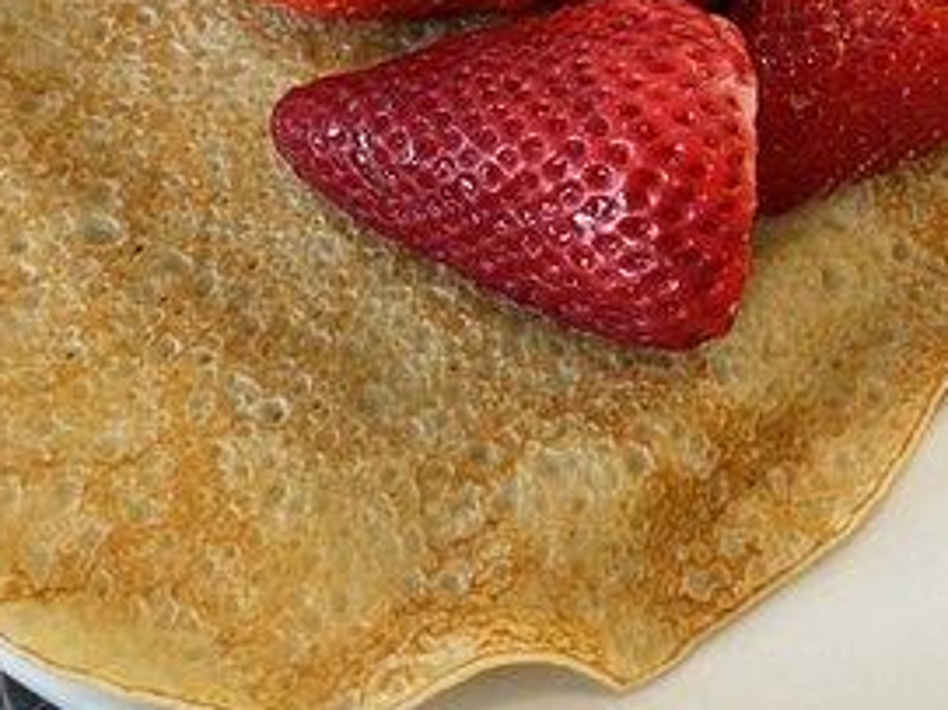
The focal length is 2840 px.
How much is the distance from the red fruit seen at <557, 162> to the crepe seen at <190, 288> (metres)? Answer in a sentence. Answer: The distance from the red fruit seen at <557, 162> to the crepe seen at <190, 288> is 0.054 meters.
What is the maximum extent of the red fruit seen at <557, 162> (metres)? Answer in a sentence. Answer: In the real world, the longest dimension of the red fruit seen at <557, 162> is about 0.060 meters.
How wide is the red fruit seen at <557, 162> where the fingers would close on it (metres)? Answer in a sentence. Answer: Measured across, the red fruit seen at <557, 162> comes to 0.038 meters.
